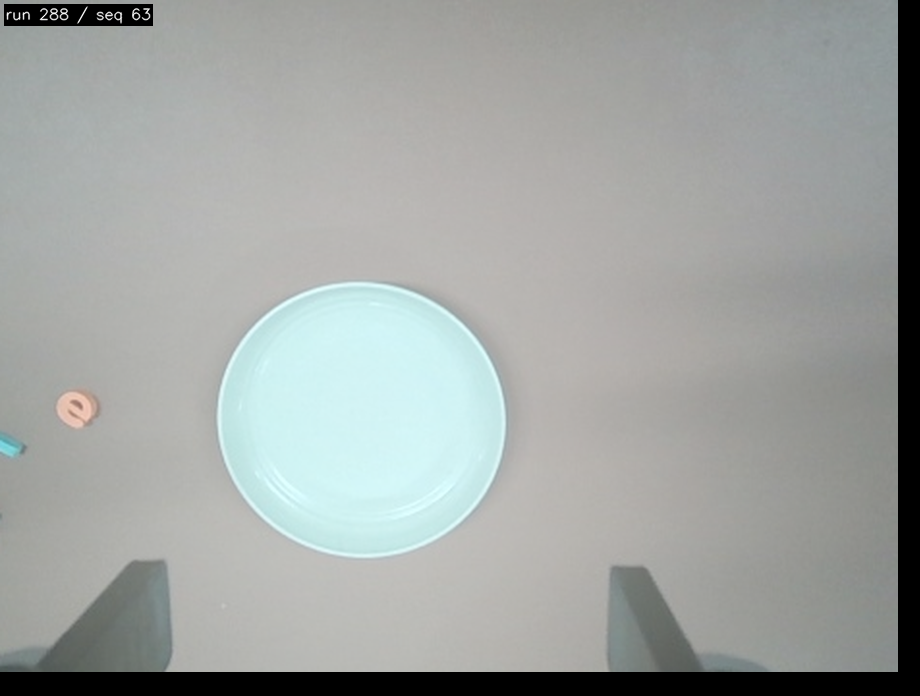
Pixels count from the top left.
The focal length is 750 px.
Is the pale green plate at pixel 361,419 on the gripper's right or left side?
Left.
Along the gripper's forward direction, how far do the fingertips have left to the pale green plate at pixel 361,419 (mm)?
~367 mm.
